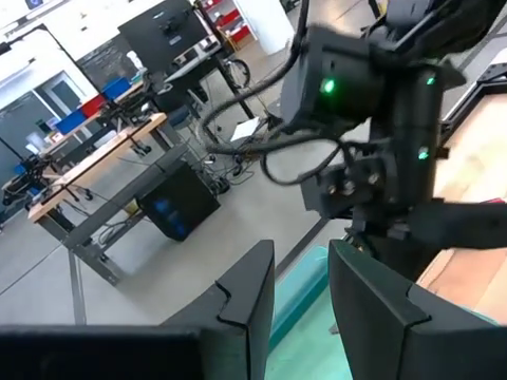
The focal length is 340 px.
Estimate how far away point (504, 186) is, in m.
0.471
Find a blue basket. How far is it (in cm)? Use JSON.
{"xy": [70, 122], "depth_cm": 449.1}
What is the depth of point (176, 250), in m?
2.746
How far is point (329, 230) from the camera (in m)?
1.991
